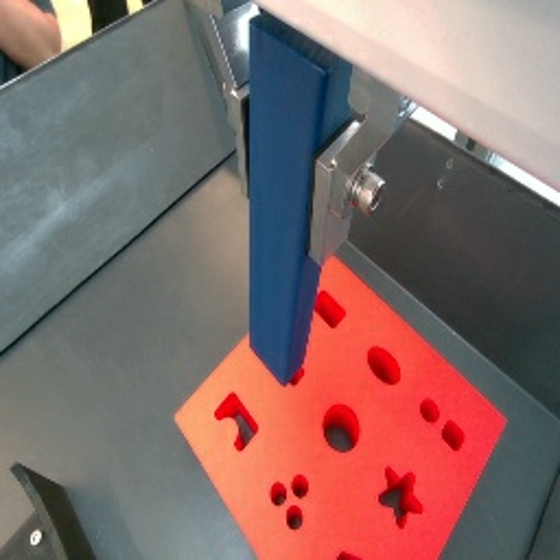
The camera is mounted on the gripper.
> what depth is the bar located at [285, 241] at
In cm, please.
Around 14.7 cm.
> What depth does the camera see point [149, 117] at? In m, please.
Around 0.524 m.
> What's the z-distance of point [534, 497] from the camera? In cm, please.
Around 33.6 cm.
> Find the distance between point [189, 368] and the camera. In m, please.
Around 0.415 m.
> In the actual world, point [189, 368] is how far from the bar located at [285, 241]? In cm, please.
Around 30.3 cm.
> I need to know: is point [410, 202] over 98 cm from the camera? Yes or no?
No.
